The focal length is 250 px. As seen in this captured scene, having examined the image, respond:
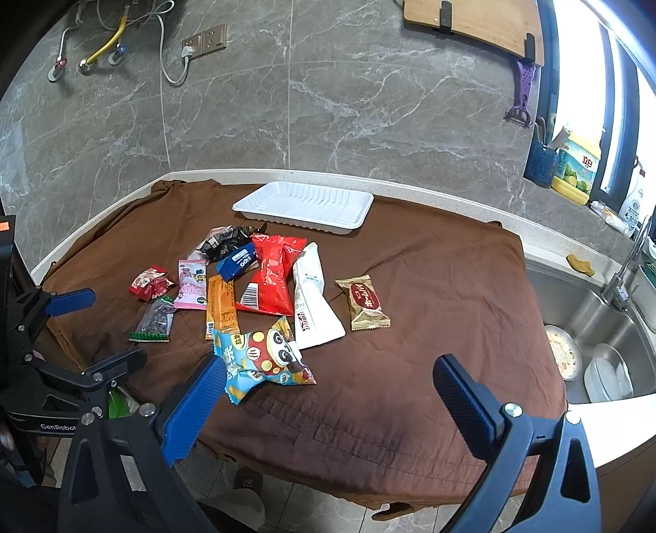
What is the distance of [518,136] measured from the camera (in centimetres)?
38.7

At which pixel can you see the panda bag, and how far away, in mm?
(262, 361), 216 mm

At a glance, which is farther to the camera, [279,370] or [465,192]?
[465,192]

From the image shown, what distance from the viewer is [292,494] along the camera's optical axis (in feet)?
2.317

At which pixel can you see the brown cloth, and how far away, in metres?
(431, 295), 0.354 metres

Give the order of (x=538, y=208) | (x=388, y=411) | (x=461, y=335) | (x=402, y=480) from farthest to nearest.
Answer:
(x=538, y=208)
(x=461, y=335)
(x=388, y=411)
(x=402, y=480)

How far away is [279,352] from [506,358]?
0.297m

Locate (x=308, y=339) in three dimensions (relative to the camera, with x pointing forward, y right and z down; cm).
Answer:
(26.8, -2.3, 6.2)

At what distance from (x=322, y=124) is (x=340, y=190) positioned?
0.173 m

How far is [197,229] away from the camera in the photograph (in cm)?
46.4

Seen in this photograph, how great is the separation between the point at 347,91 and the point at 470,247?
43.6 centimetres

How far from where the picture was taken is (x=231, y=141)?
577 mm

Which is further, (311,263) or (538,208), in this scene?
(538,208)

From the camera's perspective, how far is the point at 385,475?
0.175 meters

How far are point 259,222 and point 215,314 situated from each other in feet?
0.838

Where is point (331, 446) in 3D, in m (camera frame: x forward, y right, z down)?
(0.198, 0.002, 0.154)

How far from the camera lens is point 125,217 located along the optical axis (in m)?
0.498

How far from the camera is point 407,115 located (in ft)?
1.470

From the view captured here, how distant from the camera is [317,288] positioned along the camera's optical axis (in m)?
0.312
